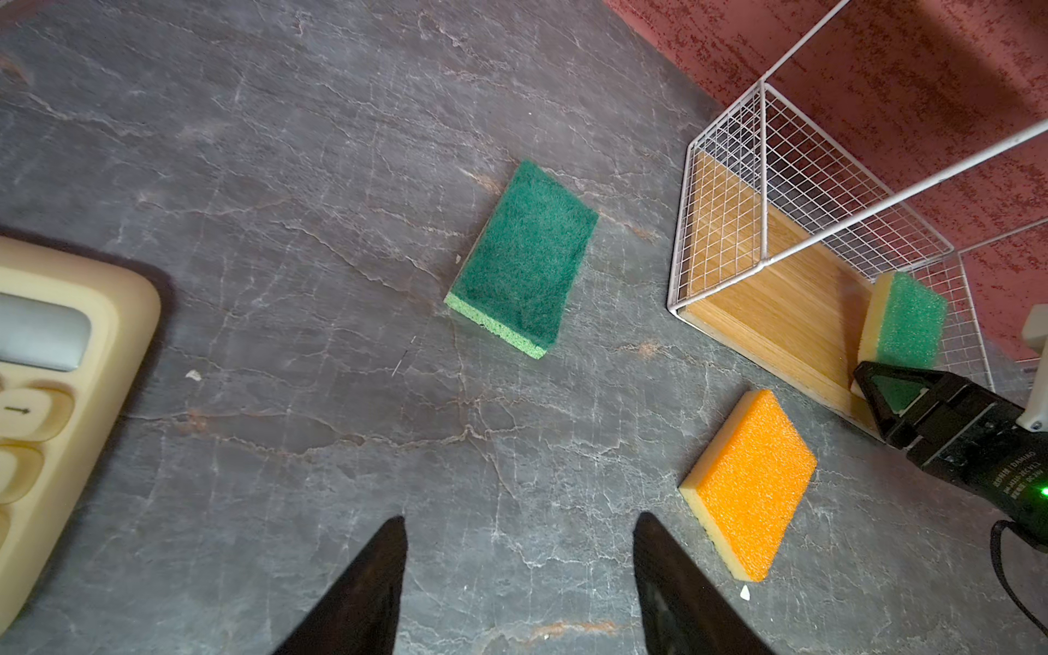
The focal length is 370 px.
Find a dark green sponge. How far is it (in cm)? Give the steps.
Position in the image: (511, 287)
Endpoints: (483, 232), (573, 282)
Size in pixels = √((573 − 483)² + (282 − 232)²) = 103 px
True size ≈ 6.7 cm
Distance = focal length × true size / size in pixels = 370 × 6.7 / 103 = 24.1 cm
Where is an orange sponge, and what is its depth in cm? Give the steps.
Position in the image: (744, 485)
Endpoints: (704, 451), (794, 512)
Size in pixels = √((794 − 704)² + (512 − 451)²) = 109 px
True size ≈ 7.8 cm
Distance = focal length × true size / size in pixels = 370 × 7.8 / 109 = 26.5 cm
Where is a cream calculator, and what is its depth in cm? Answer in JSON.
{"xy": [82, 290], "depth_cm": 14.2}
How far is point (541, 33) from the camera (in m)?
0.348
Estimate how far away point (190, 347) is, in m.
0.170
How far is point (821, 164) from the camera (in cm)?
47.3
